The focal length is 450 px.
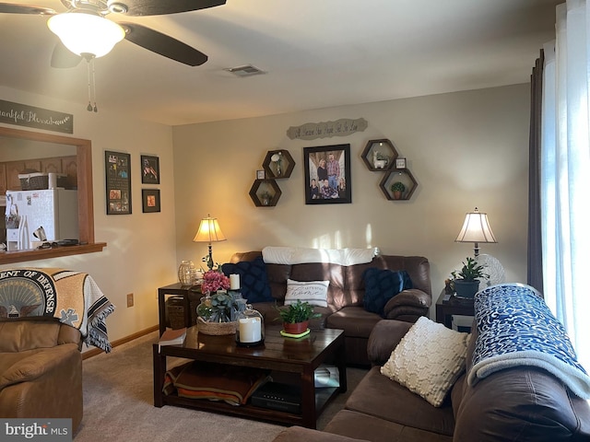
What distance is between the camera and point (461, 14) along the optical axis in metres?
2.47

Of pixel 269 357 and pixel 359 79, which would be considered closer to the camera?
pixel 269 357

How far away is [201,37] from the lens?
2.68 meters

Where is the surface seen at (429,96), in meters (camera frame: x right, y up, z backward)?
(1.28, 1.19, -4.29)

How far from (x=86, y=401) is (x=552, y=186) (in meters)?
3.41

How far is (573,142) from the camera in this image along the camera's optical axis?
1.83 m

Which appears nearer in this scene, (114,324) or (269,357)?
(269,357)

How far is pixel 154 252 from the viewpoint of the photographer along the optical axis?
519cm

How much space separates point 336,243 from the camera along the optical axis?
15.6 feet

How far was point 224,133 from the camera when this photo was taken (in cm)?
524

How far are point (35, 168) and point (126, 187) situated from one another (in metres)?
1.11

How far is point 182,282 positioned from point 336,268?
1.76 meters

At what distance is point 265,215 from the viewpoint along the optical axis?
16.7 feet

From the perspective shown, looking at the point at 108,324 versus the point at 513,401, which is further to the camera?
the point at 108,324

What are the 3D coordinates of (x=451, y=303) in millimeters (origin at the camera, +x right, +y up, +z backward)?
(1209, -638, -3479)

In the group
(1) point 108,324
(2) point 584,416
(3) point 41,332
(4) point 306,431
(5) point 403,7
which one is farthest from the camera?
(1) point 108,324

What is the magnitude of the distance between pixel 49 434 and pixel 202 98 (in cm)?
289

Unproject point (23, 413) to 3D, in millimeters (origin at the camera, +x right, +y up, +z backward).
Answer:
(-1438, -1023, -2381)

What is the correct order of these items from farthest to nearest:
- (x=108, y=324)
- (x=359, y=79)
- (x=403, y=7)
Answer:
(x=108, y=324), (x=359, y=79), (x=403, y=7)

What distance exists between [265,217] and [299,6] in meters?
2.99

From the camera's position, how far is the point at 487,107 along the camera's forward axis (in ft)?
13.4

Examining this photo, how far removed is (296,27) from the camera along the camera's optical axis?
2.57 m

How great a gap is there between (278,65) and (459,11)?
4.24ft
